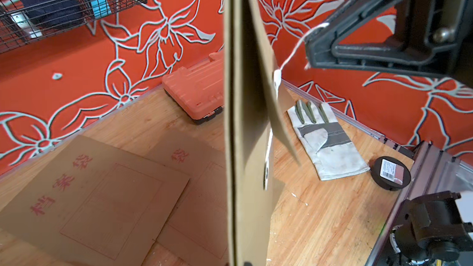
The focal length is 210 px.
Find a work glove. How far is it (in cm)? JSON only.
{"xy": [331, 149], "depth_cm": 56.0}
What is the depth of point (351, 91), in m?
0.66
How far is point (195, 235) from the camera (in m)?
0.43
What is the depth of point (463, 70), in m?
0.12
